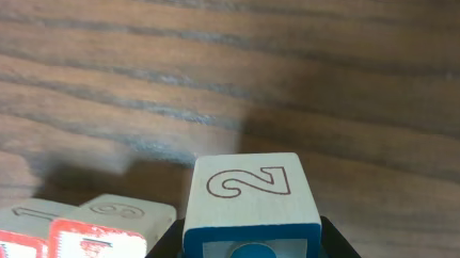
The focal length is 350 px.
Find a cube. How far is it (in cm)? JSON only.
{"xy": [253, 221], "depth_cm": 7.5}
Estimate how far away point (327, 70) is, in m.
0.12
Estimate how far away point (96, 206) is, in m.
0.12
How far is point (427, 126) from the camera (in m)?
0.12
